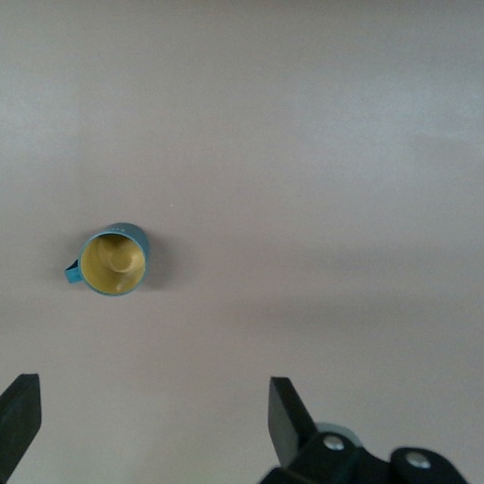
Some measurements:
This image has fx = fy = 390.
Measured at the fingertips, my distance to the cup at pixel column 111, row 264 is 41.2 cm.
